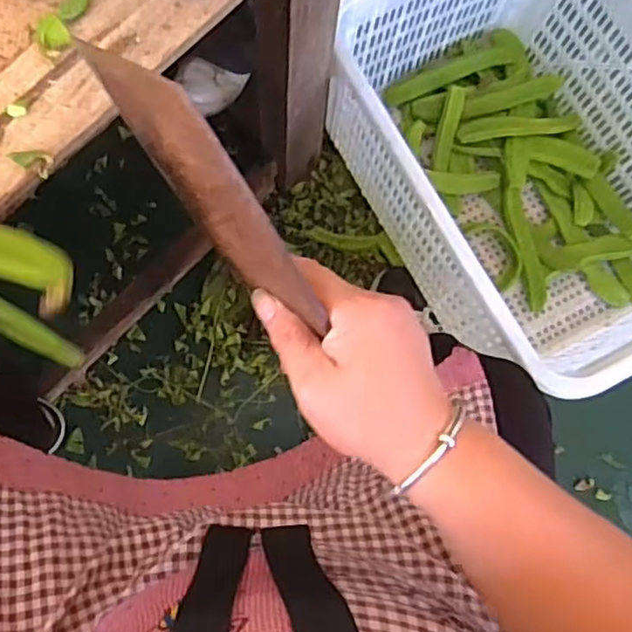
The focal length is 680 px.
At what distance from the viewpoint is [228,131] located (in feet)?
3.855

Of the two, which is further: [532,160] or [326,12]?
[532,160]

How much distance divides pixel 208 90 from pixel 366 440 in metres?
0.859

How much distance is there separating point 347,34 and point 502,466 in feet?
2.551

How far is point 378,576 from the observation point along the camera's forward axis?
0.423 metres

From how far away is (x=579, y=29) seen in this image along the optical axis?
1.086 meters

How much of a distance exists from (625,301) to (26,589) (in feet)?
3.298

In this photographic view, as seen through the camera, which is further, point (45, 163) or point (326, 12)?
point (326, 12)

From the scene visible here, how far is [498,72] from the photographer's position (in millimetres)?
1172

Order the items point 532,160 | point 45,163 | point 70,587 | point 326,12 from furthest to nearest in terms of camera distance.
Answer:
point 532,160 > point 326,12 > point 70,587 > point 45,163

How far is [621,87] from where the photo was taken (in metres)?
1.067

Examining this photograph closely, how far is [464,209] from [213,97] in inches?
18.00

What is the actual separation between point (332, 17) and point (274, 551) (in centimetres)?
61.1

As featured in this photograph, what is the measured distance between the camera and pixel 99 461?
1.027 m

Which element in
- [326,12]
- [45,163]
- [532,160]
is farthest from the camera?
[532,160]

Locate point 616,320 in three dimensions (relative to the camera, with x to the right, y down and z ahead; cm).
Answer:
(47.6, 0.8, 113.5)

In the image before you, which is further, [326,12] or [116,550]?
[326,12]

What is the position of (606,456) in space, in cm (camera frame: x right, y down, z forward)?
(45.4, 22.3, 111.9)

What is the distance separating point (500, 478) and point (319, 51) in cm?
63.0

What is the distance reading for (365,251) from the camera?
1137 mm

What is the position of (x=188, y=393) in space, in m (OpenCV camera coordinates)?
(-0.209, 0.124, 1.070)

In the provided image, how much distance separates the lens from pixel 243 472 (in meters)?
0.704

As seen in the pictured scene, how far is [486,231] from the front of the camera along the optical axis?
3.795 feet
